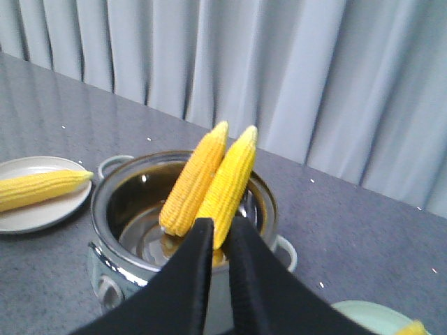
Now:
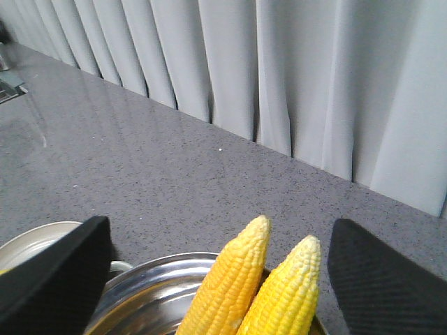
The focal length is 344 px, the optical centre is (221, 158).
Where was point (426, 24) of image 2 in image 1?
[301, 42]
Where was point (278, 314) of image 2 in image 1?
[239, 159]
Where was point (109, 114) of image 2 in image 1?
[47, 90]
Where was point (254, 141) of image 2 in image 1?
[183, 119]
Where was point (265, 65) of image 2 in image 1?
[202, 59]
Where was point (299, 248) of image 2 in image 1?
[248, 130]
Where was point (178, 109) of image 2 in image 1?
[114, 94]
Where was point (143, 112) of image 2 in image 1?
[82, 92]
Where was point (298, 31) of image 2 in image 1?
[227, 39]
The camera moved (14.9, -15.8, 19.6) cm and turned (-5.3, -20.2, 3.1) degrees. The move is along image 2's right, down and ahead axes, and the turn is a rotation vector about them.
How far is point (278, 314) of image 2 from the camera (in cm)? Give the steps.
In image 1: (239, 159)
Lens distortion: small
With the camera's turn undone = (239, 159) rotated by (5.3, 20.2, -3.1) degrees = (368, 121)
Shift in y = 121 − 314 = -193 px
Pixels from centre = 121 − 158 = -37 px
Depth = (focal length × move down − pixels from centre × move ahead) / shift = (344 × (-15.8) − (-37) × 19.6) / (-193) = (-5435.2 − (-725.2)) / (-193) = -4710 / (-193) = 24.4 cm
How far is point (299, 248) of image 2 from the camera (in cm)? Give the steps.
In image 1: (248, 130)
Lens distortion: small
With the camera's turn undone = (248, 130) rotated by (5.3, 20.2, -3.1) degrees = (378, 88)
Shift in y = 88 − 248 = -160 px
Pixels from centre = 88 − 158 = -70 px
Depth = (focal length × move down − pixels from centre × move ahead) / shift = (344 × (-15.8) − (-70) × 19.6) / (-160) = (-5435.2 − (-1372)) / (-160) = -4063.2 / (-160) = 25.4 cm
